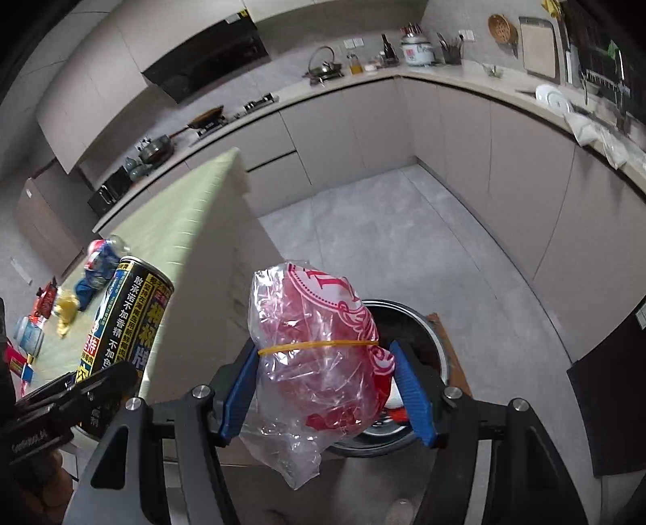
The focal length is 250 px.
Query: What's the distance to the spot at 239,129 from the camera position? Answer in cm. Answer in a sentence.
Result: In this image, the depth of the spot at 239,129 is roughly 139.9 centimetres.
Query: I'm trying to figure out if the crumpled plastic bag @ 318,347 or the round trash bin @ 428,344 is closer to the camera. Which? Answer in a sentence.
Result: The crumpled plastic bag @ 318,347 and the round trash bin @ 428,344 differ in depth, and the closer of them is the crumpled plastic bag.
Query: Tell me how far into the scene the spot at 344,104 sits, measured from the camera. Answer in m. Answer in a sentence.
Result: The spot at 344,104 appears at a camera distance of 1.373 metres.
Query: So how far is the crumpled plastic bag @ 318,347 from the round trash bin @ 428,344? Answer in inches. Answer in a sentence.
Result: The direct distance between the crumpled plastic bag @ 318,347 and the round trash bin @ 428,344 works out to 11.4 inches.
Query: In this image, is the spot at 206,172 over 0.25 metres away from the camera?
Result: yes
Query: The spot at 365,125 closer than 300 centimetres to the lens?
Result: yes
